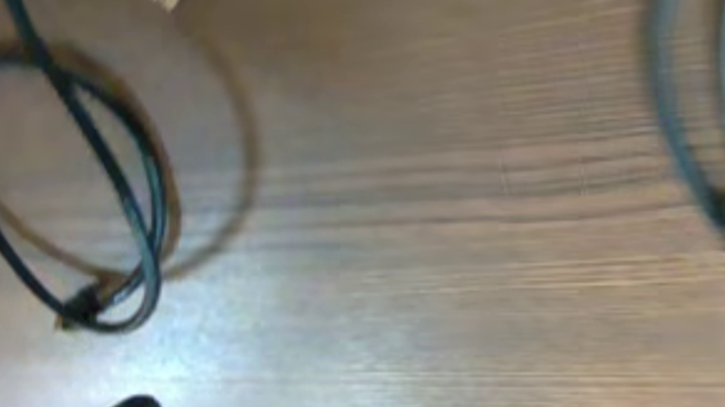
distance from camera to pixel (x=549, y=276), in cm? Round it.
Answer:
29 centimeters, roughly.
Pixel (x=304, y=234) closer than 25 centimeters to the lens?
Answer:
No.
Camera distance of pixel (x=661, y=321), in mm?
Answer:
That's 279 millimeters.
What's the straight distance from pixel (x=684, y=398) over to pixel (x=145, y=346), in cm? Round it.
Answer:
My estimate is 26 centimeters.
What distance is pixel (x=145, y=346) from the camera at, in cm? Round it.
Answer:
The depth is 42 centimeters.
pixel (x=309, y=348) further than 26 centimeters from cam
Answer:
Yes.
